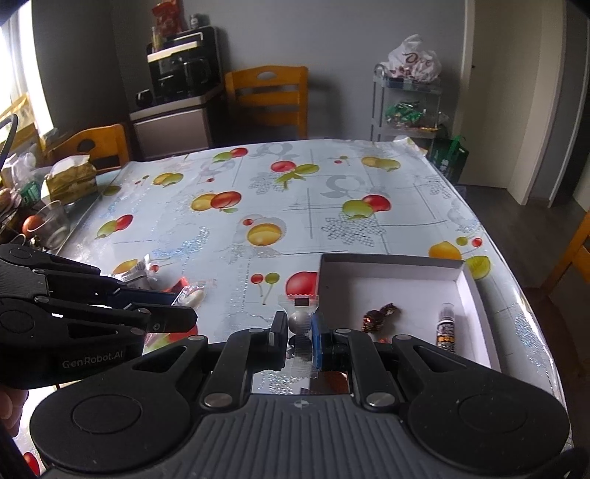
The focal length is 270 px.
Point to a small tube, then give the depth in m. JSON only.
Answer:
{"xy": [444, 326], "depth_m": 0.265}

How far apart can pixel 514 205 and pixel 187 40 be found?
253.2 cm

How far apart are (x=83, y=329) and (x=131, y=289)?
0.072 meters

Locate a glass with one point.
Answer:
(52,225)

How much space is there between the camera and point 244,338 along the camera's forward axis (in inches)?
3.52

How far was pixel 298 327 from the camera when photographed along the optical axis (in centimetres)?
13.0

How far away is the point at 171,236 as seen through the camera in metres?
0.438

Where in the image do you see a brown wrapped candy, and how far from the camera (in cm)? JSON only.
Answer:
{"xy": [378, 315], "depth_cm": 29.0}

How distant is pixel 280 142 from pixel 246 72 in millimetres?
816

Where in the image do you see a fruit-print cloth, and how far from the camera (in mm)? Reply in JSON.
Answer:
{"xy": [295, 206], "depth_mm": 473}

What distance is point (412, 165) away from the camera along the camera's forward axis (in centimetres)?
55.5

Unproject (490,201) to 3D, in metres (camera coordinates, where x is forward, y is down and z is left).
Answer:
(1.746, -0.400, -1.473)

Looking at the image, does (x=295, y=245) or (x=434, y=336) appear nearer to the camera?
(x=434, y=336)

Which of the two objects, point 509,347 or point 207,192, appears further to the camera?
point 207,192

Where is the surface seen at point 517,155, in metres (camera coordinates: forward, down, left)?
(1.645, -0.806, -1.796)

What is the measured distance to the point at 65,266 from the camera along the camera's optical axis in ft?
0.436

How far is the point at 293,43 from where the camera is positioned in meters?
1.110

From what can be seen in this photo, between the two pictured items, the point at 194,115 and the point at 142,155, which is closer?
the point at 194,115

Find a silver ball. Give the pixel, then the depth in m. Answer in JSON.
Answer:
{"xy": [299, 321], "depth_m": 0.132}

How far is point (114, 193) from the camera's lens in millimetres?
570

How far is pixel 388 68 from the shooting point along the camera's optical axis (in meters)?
1.048

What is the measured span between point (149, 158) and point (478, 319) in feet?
4.740

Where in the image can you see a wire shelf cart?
(406, 100)
